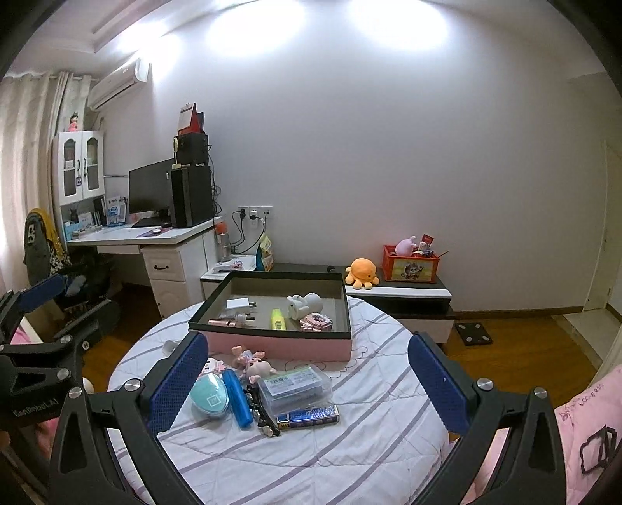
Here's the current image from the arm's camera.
* **range the white figurine @ (305, 304) to the round table @ (369, 439):** 28cm
* **closest between the orange plush @ (362, 273) and the blue tube @ (237, 398):** the blue tube
* **viewer distance to the white figurine @ (305, 304):** 46cm
* **the red crate @ (410, 264) z distance from camera:** 130cm
* **d(the spot at (395, 388), the teal egg-shaped case @ (209, 396)):** 26cm
